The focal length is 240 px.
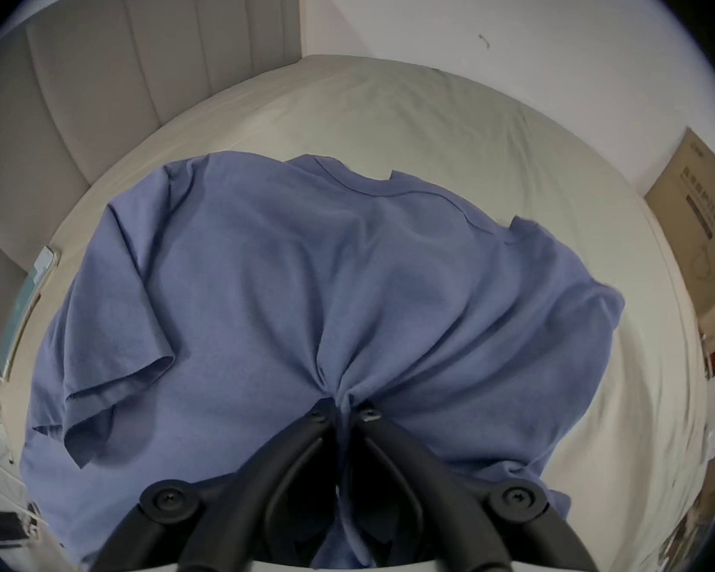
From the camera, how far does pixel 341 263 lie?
129 millimetres

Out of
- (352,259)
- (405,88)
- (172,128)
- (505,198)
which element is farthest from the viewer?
(405,88)

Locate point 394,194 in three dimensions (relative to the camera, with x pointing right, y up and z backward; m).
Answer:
(0.025, 0.062, -0.159)

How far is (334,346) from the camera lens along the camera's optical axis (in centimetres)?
10.6

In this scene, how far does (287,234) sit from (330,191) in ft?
0.156

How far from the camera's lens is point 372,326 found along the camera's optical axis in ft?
0.359

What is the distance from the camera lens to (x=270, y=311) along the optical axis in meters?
0.115

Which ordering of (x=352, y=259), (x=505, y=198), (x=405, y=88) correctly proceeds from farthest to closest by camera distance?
(x=405, y=88), (x=505, y=198), (x=352, y=259)

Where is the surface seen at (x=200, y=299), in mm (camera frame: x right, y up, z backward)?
(-84, -7, -114)

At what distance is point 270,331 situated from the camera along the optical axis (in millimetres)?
111

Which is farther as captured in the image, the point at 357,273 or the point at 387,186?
the point at 387,186

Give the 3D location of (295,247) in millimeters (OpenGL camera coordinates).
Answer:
(-34, 22, -134)

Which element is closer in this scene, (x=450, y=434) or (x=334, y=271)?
(x=450, y=434)

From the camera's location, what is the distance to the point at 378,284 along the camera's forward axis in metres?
0.115

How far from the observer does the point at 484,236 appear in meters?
0.151

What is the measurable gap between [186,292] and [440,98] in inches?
18.43

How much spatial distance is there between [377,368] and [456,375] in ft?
0.137

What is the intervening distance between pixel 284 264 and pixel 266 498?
4.25 inches

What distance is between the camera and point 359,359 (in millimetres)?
102

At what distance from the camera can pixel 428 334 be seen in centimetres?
10.5

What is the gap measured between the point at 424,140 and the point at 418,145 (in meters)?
0.018

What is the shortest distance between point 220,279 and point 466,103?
1.625 feet

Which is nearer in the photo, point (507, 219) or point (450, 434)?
point (450, 434)
